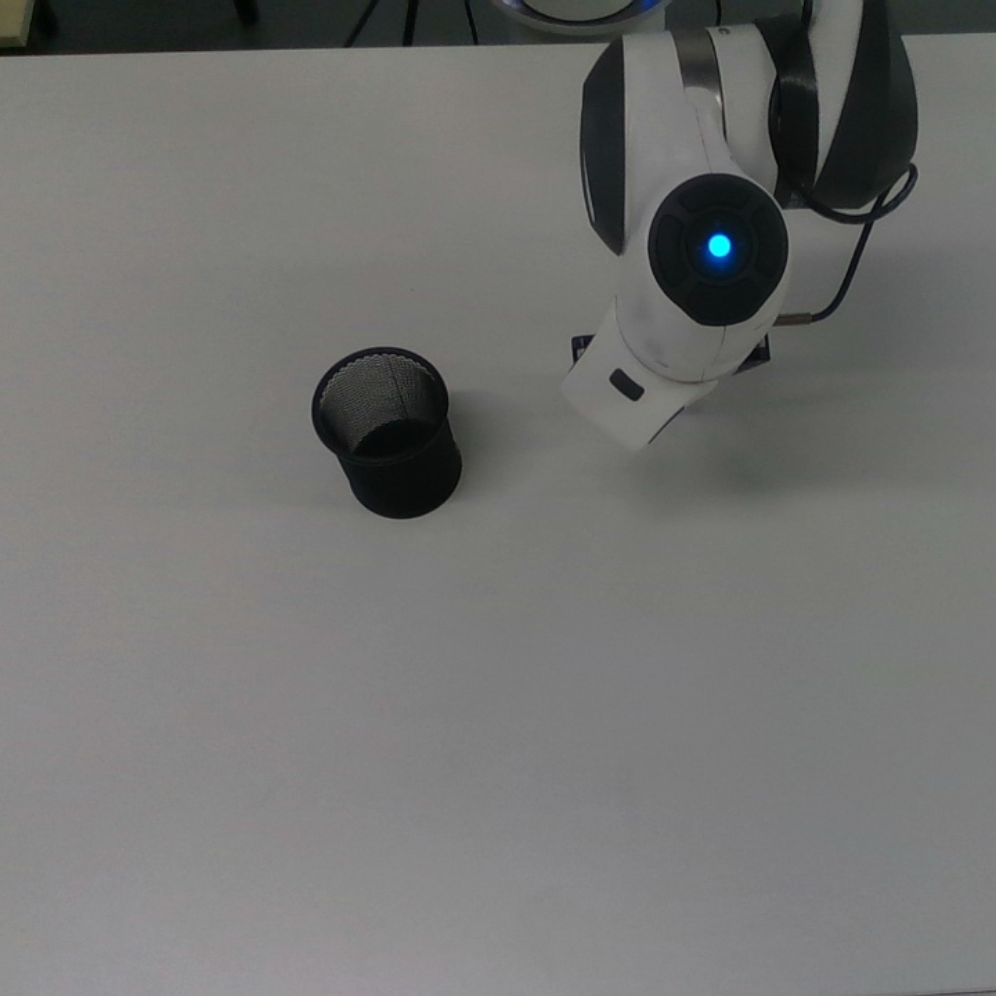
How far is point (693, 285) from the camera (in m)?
0.59
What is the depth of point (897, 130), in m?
0.64
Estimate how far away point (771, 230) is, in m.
0.59
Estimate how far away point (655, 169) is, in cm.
60.3
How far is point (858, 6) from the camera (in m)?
0.64
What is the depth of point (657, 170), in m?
0.60
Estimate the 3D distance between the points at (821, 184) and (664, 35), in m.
0.11
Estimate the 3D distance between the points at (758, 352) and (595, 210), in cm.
23.1
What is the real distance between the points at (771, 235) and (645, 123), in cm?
8.9
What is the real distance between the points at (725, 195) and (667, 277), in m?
0.05
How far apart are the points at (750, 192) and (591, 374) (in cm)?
17.8
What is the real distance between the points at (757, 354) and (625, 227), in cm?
24.6
